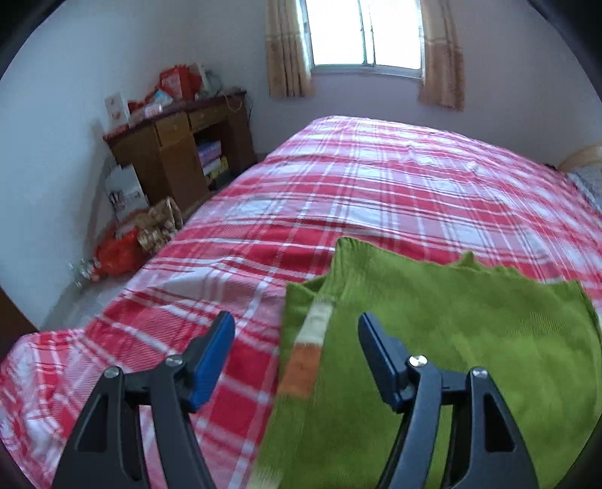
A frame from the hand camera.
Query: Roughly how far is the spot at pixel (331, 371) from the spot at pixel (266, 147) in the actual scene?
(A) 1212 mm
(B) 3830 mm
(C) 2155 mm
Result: C
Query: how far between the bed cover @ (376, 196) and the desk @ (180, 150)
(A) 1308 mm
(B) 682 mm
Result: A
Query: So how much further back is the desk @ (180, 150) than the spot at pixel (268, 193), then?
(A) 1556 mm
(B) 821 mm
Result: B
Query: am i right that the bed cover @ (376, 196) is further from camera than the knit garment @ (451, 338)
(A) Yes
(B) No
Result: A
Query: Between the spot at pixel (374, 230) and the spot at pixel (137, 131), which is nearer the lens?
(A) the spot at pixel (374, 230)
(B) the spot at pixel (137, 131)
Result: A
